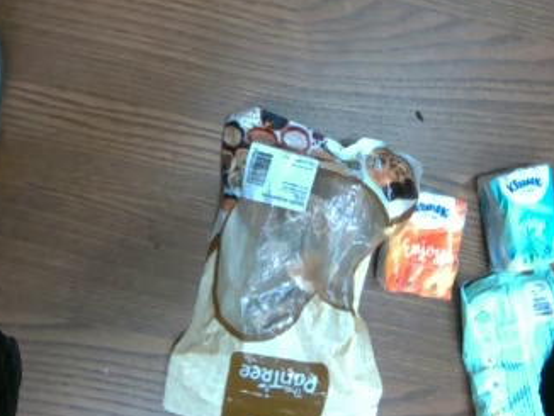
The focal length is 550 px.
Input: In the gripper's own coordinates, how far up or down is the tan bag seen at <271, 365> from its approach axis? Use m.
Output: 0.217 down
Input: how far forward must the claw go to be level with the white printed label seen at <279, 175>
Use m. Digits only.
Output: 0.264
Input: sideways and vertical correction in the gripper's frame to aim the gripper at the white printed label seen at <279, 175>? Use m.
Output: 0.002 to the right, 0.102 down
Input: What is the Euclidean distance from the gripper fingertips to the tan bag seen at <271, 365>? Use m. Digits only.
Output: 0.299
